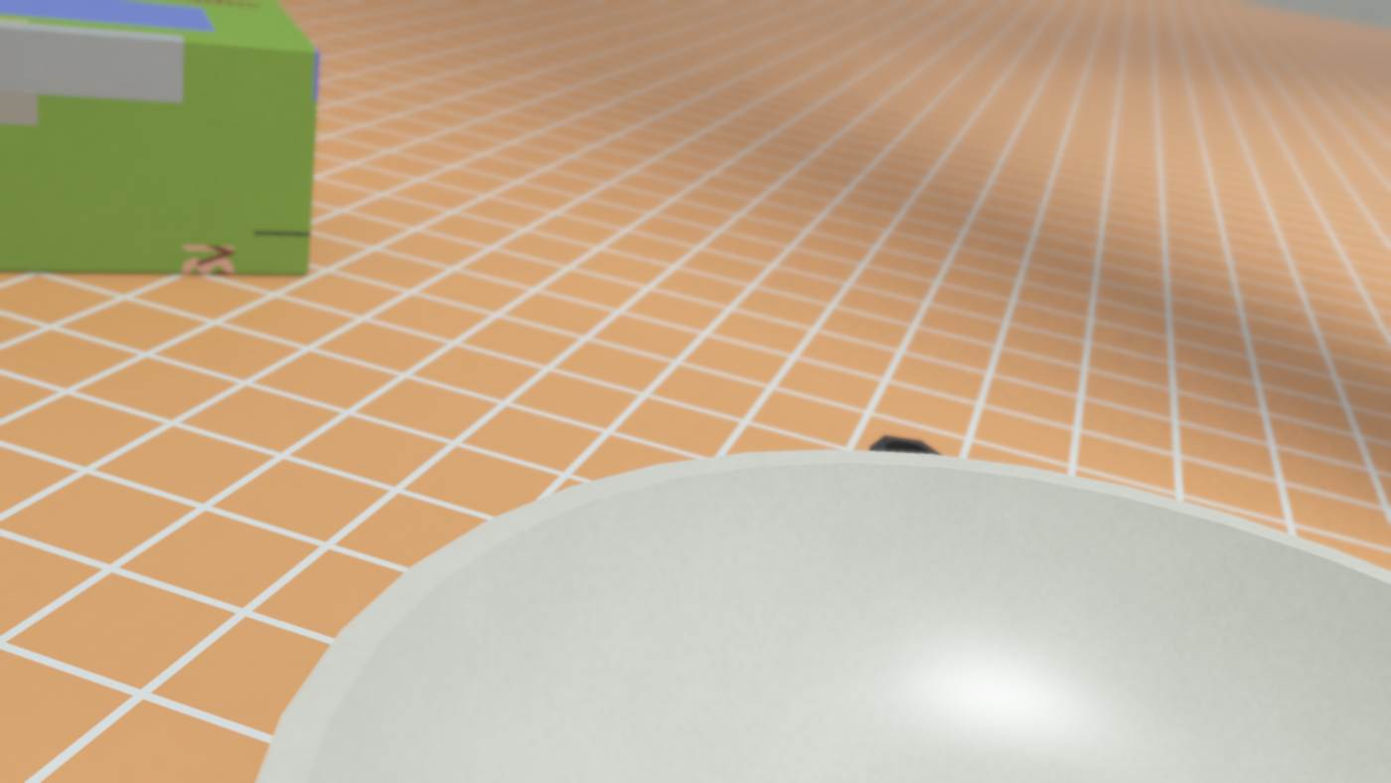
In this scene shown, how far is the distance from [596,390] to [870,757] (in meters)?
0.10

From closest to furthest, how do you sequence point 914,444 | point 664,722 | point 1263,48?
point 664,722 < point 914,444 < point 1263,48

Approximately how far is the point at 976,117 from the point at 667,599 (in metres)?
0.40

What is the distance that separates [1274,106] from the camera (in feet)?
2.16

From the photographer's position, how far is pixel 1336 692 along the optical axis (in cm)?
13.2

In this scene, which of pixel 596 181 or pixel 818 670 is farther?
pixel 596 181

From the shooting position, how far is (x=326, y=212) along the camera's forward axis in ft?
0.91

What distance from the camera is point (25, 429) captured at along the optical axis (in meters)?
0.17

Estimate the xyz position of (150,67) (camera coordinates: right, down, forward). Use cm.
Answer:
(-8.5, -5.1, 21.6)

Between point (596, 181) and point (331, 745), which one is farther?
point (596, 181)

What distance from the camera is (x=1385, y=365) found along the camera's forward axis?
29.4 centimetres

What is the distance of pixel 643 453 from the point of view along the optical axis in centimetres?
19.6

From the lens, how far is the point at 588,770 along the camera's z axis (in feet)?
0.37

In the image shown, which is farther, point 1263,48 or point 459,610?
point 1263,48

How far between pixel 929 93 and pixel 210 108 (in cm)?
35.8

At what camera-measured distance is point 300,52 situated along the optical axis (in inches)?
8.81

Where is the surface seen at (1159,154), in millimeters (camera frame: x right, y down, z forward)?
(164, -84, 488)

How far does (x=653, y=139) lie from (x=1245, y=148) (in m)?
0.27

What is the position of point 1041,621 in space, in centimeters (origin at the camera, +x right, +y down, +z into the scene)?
(3.5, 2.3, 14.0)

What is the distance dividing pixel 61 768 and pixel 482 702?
4.1cm

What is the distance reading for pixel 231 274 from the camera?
0.771 feet

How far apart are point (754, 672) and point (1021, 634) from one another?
0.03 meters

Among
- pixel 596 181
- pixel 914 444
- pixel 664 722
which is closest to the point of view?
pixel 664 722
